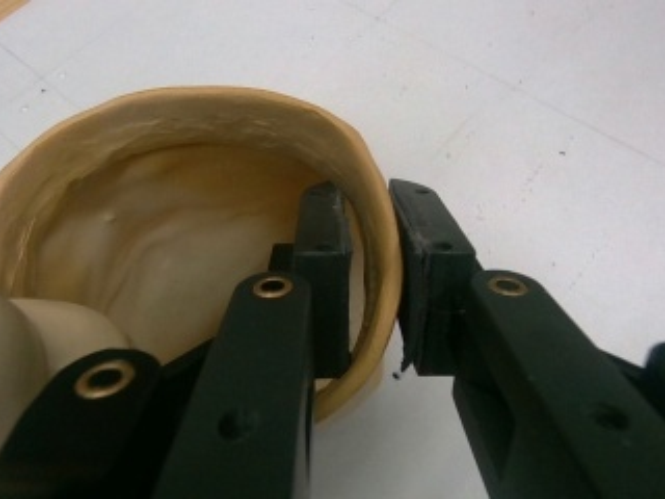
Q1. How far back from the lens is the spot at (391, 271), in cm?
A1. 9.2 centimeters

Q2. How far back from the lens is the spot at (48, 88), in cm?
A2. 20.6 centimeters

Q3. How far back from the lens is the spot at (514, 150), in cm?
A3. 17.4 centimeters

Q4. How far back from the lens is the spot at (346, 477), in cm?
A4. 13.2 centimeters

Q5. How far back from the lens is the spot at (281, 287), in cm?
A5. 8.0 centimeters

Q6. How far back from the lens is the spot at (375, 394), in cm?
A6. 14.1 centimeters

